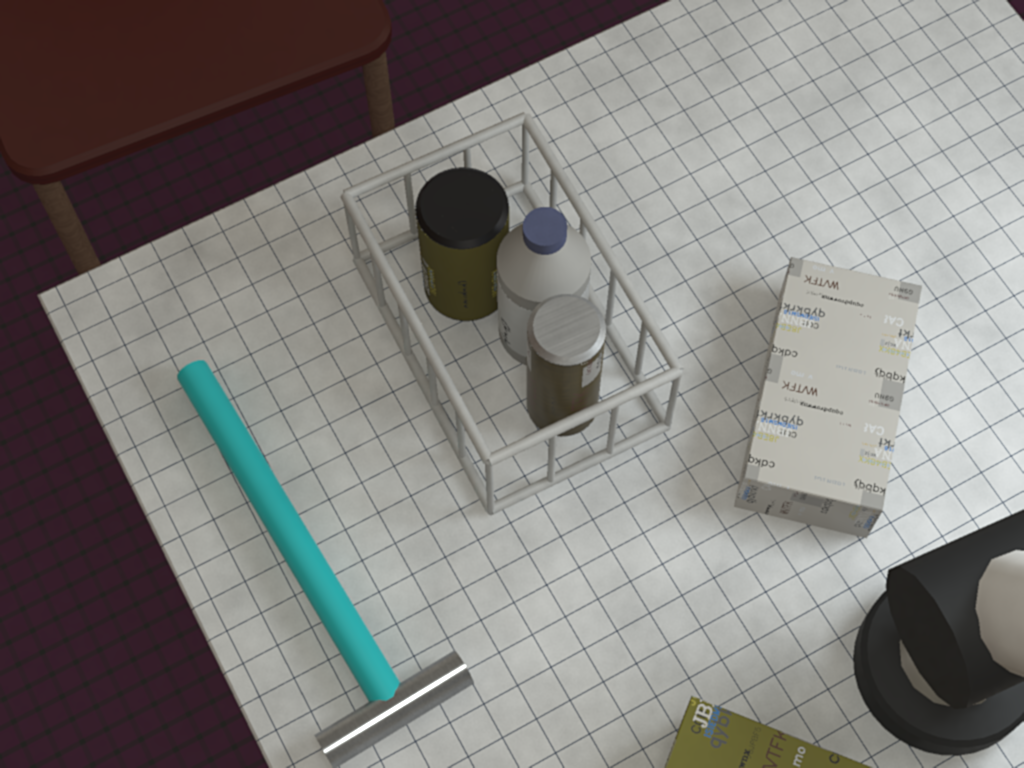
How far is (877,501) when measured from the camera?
3.746ft

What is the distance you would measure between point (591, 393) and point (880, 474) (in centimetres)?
20.7

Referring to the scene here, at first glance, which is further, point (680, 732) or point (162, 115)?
point (162, 115)

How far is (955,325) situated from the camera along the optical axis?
1262mm

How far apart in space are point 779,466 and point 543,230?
0.232 m

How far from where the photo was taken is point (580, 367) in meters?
1.114

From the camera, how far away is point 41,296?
1275 millimetres

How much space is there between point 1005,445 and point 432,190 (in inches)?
18.04

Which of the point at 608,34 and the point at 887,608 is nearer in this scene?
the point at 887,608

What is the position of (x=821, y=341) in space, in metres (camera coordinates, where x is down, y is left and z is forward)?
(-0.030, -0.221, 1.191)

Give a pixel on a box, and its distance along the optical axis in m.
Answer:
(830, 398), 1.173 m

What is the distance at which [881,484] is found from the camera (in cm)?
114.7

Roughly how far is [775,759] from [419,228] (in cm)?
43.3

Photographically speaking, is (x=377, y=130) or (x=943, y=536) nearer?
(x=943, y=536)

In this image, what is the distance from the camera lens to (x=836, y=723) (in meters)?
1.139

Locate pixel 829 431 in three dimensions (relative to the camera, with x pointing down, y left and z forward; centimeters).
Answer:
(3.3, -22.2, 116.3)

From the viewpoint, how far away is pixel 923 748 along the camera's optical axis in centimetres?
112.1

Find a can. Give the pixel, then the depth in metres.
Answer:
(564,360), 1.106 metres

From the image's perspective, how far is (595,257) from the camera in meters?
1.287
